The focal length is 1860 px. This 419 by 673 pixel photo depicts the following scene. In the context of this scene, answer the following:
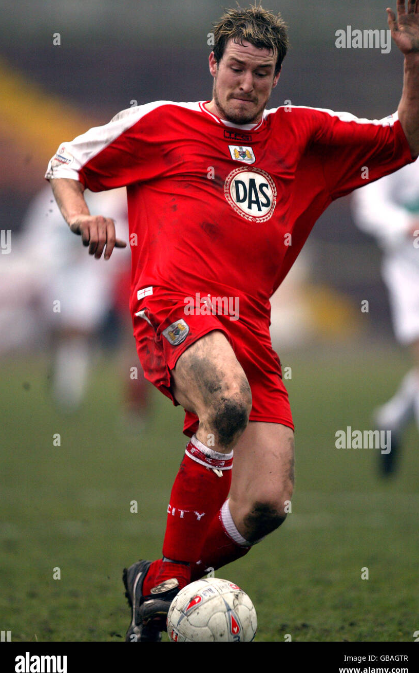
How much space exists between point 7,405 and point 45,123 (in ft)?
75.8

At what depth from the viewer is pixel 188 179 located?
6881 millimetres

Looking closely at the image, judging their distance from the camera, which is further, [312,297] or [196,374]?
[312,297]

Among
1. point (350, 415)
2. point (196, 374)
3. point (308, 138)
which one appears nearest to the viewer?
point (196, 374)

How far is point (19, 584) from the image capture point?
859 centimetres

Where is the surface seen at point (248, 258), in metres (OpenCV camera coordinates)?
(0.14, -0.29, 6.85)

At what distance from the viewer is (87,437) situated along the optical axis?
1922 centimetres

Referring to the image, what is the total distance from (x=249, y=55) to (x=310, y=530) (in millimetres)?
5141

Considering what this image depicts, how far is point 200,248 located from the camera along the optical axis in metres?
6.72

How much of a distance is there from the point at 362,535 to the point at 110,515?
1.91 metres

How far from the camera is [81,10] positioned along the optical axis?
45.3 meters

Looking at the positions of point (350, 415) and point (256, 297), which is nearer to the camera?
point (256, 297)

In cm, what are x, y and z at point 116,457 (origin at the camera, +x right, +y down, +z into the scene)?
(-84, 109, 1680)

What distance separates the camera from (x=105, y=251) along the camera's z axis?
6195 mm

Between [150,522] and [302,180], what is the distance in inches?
186

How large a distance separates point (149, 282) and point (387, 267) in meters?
6.20

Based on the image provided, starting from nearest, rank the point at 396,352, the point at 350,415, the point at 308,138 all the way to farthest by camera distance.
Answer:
the point at 308,138 < the point at 350,415 < the point at 396,352

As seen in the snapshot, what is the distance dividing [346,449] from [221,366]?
11.8 m

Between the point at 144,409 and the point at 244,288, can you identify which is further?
the point at 144,409

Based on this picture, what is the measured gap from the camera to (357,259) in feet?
138

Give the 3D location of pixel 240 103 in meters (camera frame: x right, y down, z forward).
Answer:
(0.12, -0.87, 6.92)

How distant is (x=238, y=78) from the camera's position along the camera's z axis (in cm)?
690

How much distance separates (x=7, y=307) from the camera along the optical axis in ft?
117
